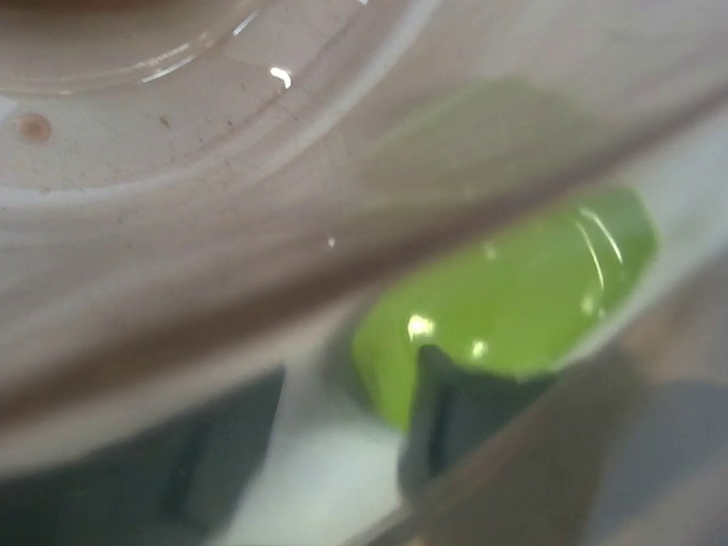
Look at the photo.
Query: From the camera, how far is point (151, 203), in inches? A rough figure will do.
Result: around 6 inches
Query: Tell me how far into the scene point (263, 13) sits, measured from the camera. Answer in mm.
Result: around 156 millimeters
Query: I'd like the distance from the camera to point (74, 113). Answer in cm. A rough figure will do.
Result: around 14 centimeters
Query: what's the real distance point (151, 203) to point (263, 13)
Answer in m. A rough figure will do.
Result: around 0.08 meters
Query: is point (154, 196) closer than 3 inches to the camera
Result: no
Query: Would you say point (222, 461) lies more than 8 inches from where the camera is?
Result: no
